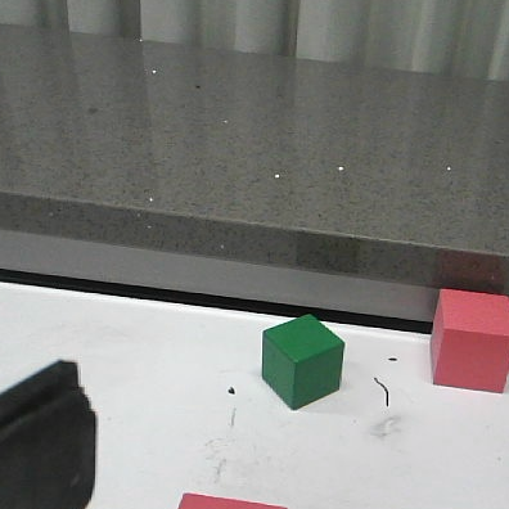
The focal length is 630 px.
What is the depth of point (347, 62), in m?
1.129
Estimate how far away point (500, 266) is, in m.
0.555
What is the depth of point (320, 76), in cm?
100.6
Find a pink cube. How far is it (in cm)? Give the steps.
Location: (476, 328)
Edges: (468, 387), (480, 294)
Size in pixels = √((480 − 468)² + (387 − 294)²) = 94 px
True size ≈ 8.1 cm
Distance = focal length × true size / size in pixels = 630 × 8.1 / 94 = 54.3 cm
